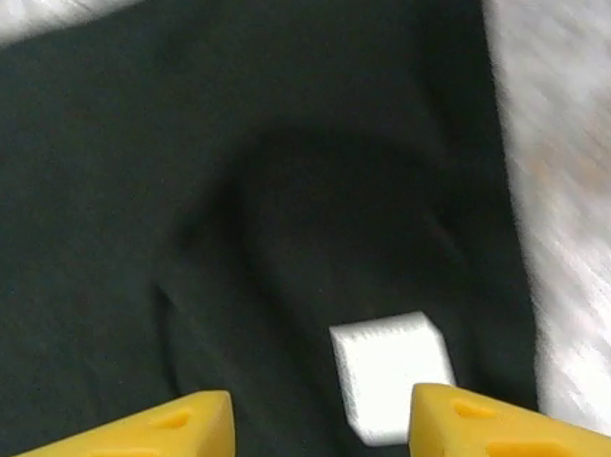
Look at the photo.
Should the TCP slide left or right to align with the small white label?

right

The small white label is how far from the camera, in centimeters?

The depth is 15.2 cm.

